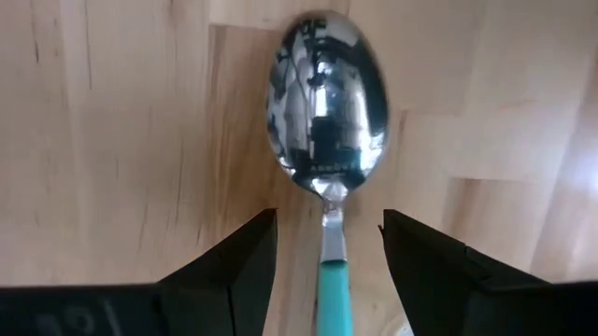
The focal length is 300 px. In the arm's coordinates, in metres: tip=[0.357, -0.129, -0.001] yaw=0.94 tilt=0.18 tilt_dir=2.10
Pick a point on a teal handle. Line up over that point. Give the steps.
Teal handle: at (334, 297)
Spot straight below the gripper: (334, 218)
Error right in the picture: about -0.001 m
Error up in the picture: about -0.023 m
Picture right, in the arm's axes = (cos(yaw), sin(yaw)) = (cos(0.94), sin(0.94)) = (0.590, 0.808)
Picture up, in the arm's axes = (-sin(yaw), cos(yaw)) = (-0.808, 0.590)
Move = error right * picture right + error up * picture up = -0.001 * (0.590, 0.808) + (-0.023) * (-0.808, 0.590) = (0.018, -0.014) m
New position = tip + move = (0.357, -0.129) + (0.018, -0.014) = (0.375, -0.143) m
Distance to move = sqrt(0.018^2 + (-0.014)^2) = 0.023 m
Lined up before moving (within 0.02 m)? 0.023 >= 0.02, so no
